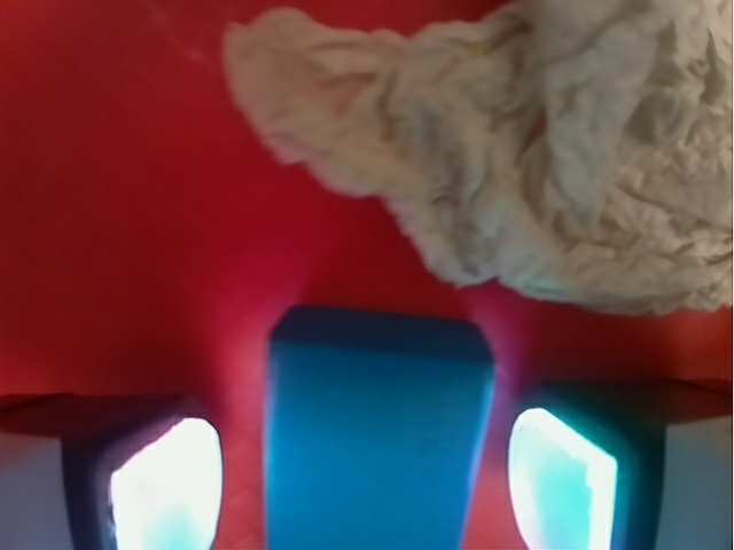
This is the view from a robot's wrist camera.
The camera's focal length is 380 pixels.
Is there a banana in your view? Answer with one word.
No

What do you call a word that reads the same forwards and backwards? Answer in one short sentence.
It is called a palindrome.

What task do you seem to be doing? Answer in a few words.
Picking up a blue block

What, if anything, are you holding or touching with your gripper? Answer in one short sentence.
I don't seem to be gripping anything yet, but a blue block is between my fingers.

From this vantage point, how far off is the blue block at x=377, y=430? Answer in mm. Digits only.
58

